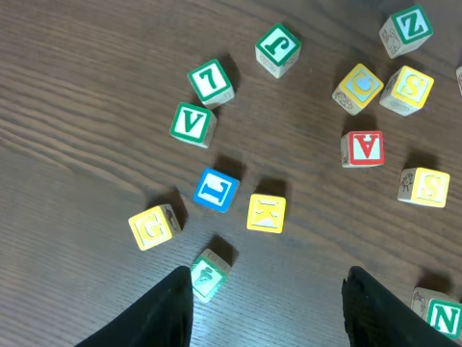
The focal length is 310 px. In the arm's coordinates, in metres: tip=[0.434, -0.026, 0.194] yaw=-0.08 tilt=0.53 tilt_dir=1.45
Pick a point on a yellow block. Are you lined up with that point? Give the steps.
Yellow block: at (267, 206)
Going straight down, the gripper lands at: (260, 228)
Gap right in the image: about 0.006 m
Gap up in the image: about 0.019 m
Image right, in the arm's axes = (cos(yaw), sin(yaw)) = (cos(-0.08), sin(-0.08)) = (0.997, -0.080)
Image up, in the arm's axes = (-sin(yaw), cos(yaw)) = (0.080, 0.997)
Move = gap right * image right + gap up * image up = 0.006 * (0.997, -0.080) + 0.019 * (0.080, 0.997) = (0.008, 0.018) m
Target = tip + move = (0.434, -0.026) + (0.008, 0.018) = (0.442, -0.008) m
Length of the move = sqrt(0.008^2 + 0.018^2) = 0.01970 m
Lined up (within 0.02 m)? 0.01970 < 0.02, so yes
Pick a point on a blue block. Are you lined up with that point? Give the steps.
Blue block: at (218, 187)
Going straight down, the gripper lands at: (260, 228)
Gap right in the image: about -0.037 m
Gap up in the image: about 0.034 m
Image right, in the arm's axes = (cos(yaw), sin(yaw)) = (cos(-0.08), sin(-0.08)) = (0.997, -0.080)
Image up, in the arm's axes = (-sin(yaw), cos(yaw)) = (0.080, 0.997)
Move = gap right * image right + gap up * image up = -0.037 * (0.997, -0.080) + 0.034 * (0.080, 0.997) = (-0.034, 0.037) m
Target = tip + move = (0.434, -0.026) + (-0.034, 0.037) = (0.400, 0.011) m
Length of the move = sqrt((-0.034)^2 + 0.037^2) = 0.050 m
Lined up (within 0.02 m)? 0.050 >= 0.02, so no
